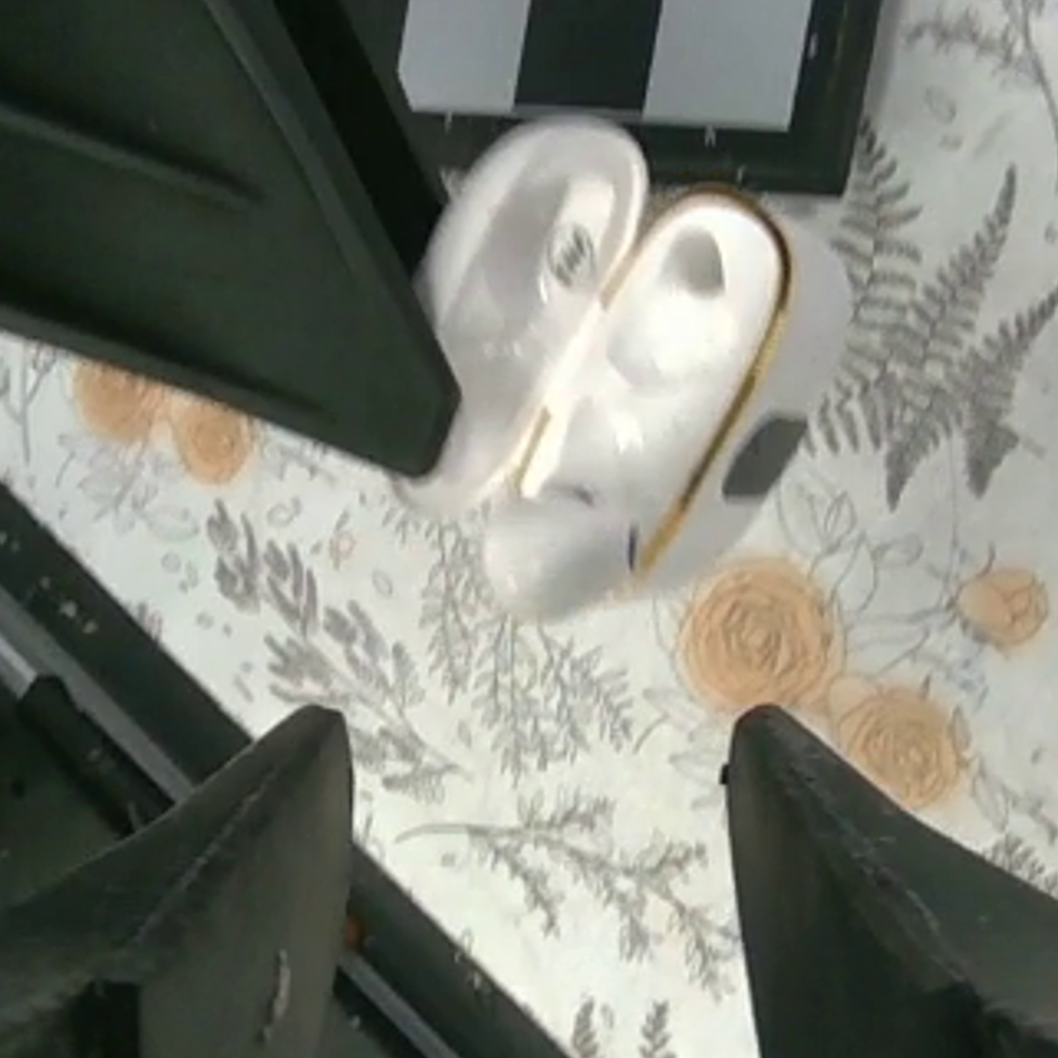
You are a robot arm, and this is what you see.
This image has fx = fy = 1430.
(1) Edge to edge, how wide is the charging case? Measure in cm.
Solution: around 4.9 centimetres
(2) Find the distance between the charging case and the camera. Measure in cm.
Solution: around 17.1 centimetres
